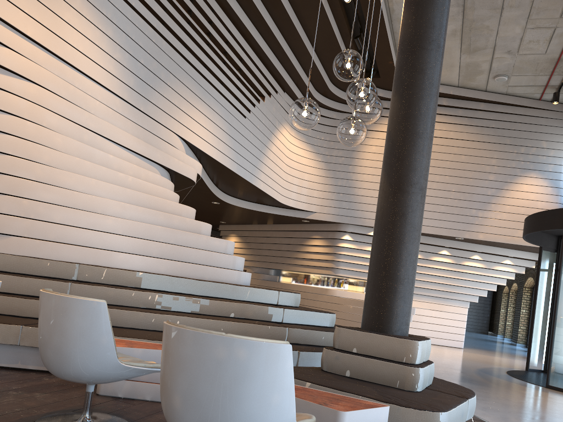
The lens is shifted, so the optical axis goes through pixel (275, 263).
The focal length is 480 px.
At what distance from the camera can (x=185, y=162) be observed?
7129mm

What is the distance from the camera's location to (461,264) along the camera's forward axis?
1252cm

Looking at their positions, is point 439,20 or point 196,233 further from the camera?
point 196,233

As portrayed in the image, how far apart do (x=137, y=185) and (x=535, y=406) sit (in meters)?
5.25

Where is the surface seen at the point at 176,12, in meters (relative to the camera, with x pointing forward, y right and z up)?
(6.48, -1.33, 3.35)

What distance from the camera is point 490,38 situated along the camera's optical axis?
9.15 meters

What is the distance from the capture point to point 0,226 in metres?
4.40

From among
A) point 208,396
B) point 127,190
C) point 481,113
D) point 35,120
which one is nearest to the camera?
point 208,396

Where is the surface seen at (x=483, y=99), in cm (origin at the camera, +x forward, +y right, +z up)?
(1133, 485, 383)

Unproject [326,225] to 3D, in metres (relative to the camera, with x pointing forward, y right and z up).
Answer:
(12.31, 1.28, 0.96)

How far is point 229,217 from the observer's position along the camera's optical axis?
45.1 ft

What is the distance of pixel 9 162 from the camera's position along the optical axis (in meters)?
4.41

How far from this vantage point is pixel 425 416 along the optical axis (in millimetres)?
2881

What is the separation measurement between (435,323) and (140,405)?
35.4 ft

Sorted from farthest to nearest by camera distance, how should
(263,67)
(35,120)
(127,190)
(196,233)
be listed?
(263,67), (196,233), (127,190), (35,120)

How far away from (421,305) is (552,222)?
547 centimetres

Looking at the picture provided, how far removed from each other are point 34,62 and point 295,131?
7531 millimetres

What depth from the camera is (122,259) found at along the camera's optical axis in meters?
4.96

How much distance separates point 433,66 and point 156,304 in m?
3.26

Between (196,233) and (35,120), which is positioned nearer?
(35,120)

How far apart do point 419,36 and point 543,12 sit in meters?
6.00

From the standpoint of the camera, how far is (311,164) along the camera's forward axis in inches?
465
